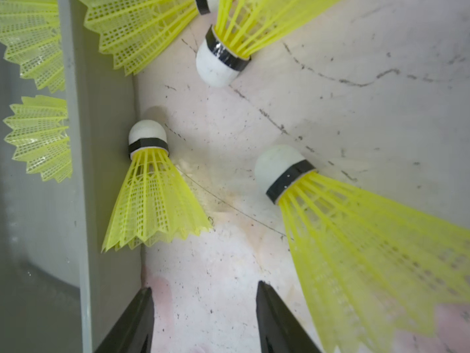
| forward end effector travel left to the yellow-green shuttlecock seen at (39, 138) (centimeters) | 8 |
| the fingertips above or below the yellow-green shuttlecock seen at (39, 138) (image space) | below |
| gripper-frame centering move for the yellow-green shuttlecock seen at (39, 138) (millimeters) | 115 to the left / 38 up |
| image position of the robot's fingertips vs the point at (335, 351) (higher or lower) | higher |
